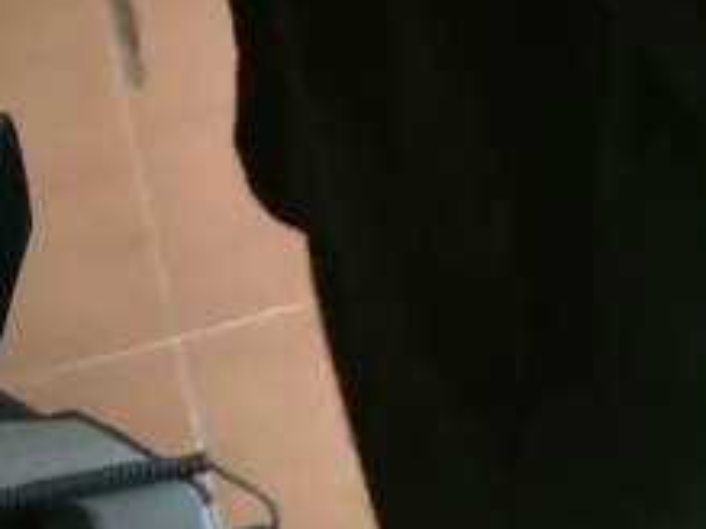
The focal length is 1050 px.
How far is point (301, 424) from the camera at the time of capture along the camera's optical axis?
1228 mm

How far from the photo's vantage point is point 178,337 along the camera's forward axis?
1.283 metres

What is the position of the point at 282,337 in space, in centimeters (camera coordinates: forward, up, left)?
(127.7, -8.8, 8.6)

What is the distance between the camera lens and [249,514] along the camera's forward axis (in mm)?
1182

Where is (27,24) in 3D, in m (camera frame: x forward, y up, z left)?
(1.518, 0.356, 0.482)

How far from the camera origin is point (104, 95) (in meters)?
1.454

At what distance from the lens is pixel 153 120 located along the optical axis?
4.692 feet

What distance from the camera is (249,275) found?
131.6 cm

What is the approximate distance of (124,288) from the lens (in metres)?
1.316

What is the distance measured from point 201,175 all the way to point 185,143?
0.057m

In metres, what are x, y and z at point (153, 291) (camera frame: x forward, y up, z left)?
(1.312, -0.034, 0.251)

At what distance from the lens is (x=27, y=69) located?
148.0 centimetres

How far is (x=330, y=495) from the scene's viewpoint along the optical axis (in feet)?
3.901
